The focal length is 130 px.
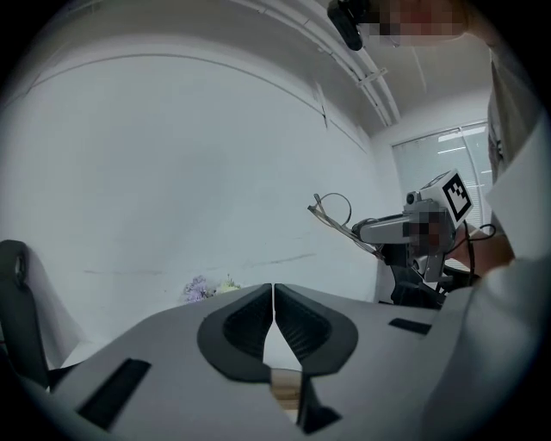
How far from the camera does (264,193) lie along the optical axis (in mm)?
529

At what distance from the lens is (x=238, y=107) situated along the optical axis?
47.9 centimetres

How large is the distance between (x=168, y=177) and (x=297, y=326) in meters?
0.495

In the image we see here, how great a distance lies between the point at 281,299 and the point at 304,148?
2.534 feet

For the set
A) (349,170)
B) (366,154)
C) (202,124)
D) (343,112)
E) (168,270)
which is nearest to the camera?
(168,270)

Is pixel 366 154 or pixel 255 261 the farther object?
pixel 366 154

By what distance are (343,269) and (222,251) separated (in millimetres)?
792

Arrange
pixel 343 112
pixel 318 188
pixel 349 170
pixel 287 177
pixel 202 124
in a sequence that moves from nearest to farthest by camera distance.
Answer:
pixel 202 124 → pixel 287 177 → pixel 318 188 → pixel 349 170 → pixel 343 112

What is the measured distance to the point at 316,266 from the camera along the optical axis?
661mm

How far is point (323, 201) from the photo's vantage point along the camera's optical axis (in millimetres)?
728

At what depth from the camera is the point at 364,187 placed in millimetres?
1107

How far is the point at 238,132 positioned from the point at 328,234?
70.4cm

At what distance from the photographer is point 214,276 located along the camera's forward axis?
0.402 metres

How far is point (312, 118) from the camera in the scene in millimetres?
766

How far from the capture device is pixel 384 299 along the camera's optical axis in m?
1.213

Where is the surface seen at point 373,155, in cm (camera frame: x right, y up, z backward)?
(139.5, 91.6, -147.8)

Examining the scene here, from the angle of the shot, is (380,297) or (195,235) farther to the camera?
(380,297)

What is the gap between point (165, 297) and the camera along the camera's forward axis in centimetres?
30.7

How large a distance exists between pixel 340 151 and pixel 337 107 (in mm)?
687

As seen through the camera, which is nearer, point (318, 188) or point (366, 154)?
point (318, 188)

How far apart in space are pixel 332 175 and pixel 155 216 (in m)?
0.949

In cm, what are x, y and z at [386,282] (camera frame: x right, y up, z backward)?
(137.7, -77.0, -121.4)

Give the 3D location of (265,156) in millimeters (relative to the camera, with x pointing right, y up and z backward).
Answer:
(-43, 283, -544)
